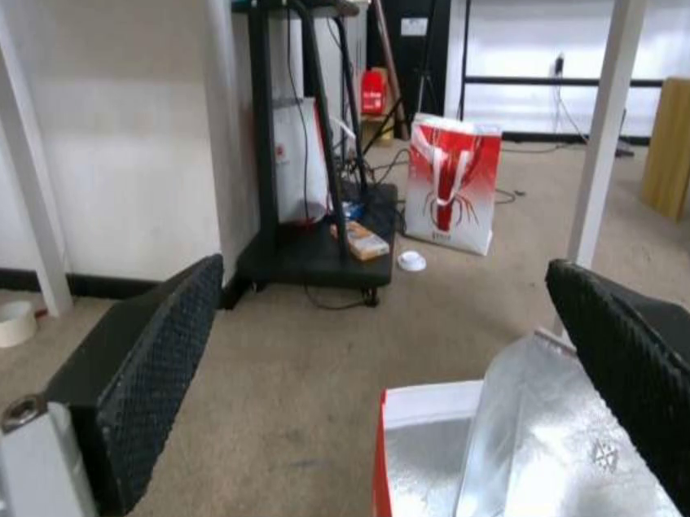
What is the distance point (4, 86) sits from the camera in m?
0.845

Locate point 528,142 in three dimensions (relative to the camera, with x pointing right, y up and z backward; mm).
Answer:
(1269, 606, -2711)

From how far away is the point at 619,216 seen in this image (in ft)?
5.201

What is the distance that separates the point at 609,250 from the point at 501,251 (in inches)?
14.78

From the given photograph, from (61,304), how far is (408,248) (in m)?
0.999

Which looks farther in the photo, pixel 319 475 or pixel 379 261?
pixel 379 261

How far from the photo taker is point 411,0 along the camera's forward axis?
100.53 inches

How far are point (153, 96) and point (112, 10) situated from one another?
15.0cm

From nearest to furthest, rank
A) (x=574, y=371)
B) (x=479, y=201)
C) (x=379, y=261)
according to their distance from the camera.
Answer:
(x=574, y=371) < (x=379, y=261) < (x=479, y=201)

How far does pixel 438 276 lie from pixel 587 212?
0.510 meters

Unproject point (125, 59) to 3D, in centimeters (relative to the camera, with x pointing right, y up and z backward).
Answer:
(-48.7, 33.3, -87.2)

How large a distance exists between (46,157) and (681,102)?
2144 mm

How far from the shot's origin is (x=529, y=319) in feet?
3.276

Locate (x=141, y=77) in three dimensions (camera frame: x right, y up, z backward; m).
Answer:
(-0.456, 0.304, -0.880)

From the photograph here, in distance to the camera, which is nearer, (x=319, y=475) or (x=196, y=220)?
(x=319, y=475)

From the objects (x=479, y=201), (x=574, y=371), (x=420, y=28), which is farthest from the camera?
(x=420, y=28)

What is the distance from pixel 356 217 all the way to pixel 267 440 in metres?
0.701

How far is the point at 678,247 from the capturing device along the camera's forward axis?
4.402ft

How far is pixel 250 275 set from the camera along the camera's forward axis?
106.2 cm

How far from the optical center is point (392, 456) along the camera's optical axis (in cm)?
31.0

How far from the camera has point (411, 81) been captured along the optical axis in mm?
2689

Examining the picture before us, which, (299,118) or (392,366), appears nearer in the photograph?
(392,366)

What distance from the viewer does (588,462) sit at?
0.355 meters
